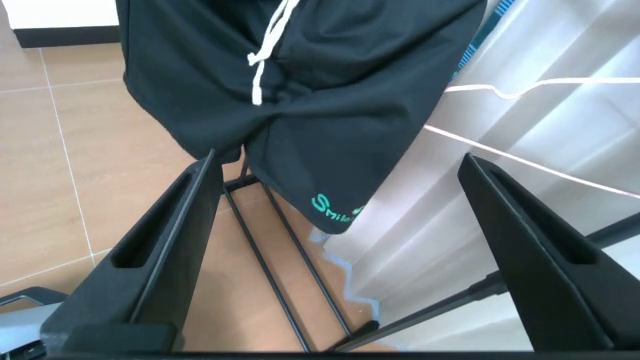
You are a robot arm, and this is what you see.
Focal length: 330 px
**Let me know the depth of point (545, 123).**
57.3 cm

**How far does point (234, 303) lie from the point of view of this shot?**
111.9 cm

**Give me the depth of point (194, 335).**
102.0 cm

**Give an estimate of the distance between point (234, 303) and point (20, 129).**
104.3 cm

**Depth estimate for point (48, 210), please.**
107.0 cm

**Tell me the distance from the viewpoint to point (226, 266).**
118.3 cm

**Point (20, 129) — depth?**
119.7 cm

